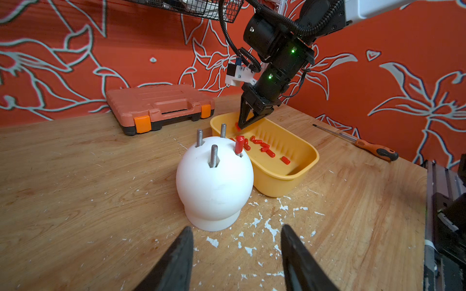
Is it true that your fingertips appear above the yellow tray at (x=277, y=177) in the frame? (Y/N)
N.
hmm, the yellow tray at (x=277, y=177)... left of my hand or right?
Right!
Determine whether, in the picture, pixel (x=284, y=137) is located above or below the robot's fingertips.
Pixel (x=284, y=137) appears above the robot's fingertips in the picture.
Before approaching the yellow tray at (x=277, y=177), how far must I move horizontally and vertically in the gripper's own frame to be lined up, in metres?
It's 0.069 m to the right and 0.084 m down in the gripper's frame.
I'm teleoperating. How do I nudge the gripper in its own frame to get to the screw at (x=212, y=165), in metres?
The TCP reaches the screw at (x=212, y=165) after a tool-frame translation of 0.029 m to the left, 0.030 m down and 0.107 m forward.
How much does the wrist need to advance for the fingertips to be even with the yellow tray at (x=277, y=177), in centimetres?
15.3 cm or so.
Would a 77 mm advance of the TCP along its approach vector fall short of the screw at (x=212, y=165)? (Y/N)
Y
